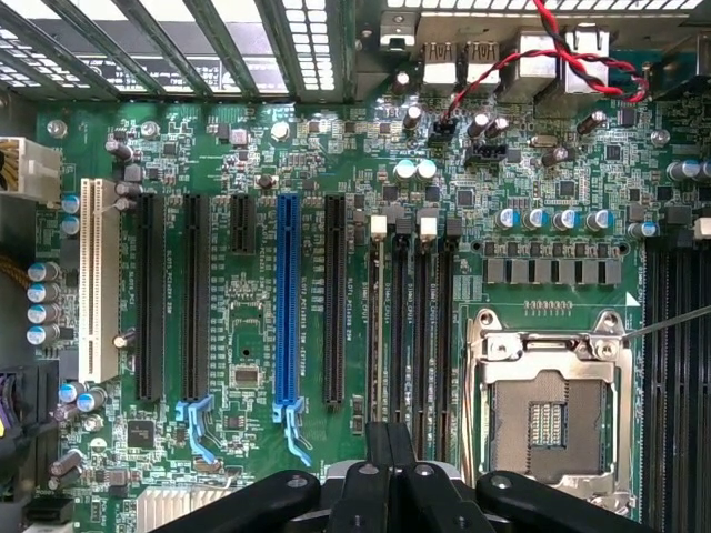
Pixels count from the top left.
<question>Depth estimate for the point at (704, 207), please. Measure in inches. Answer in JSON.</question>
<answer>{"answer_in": 7.6}</answer>
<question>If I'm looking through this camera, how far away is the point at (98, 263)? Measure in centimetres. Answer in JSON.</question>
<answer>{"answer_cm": 18.2}</answer>
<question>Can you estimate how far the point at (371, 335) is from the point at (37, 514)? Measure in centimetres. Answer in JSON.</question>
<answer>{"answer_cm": 16.5}</answer>
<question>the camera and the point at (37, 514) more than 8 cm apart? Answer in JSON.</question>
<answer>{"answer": true}</answer>
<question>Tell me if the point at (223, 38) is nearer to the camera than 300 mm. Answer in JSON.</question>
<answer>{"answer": true}</answer>
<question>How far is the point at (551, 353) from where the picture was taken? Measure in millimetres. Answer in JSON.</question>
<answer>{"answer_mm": 192}</answer>
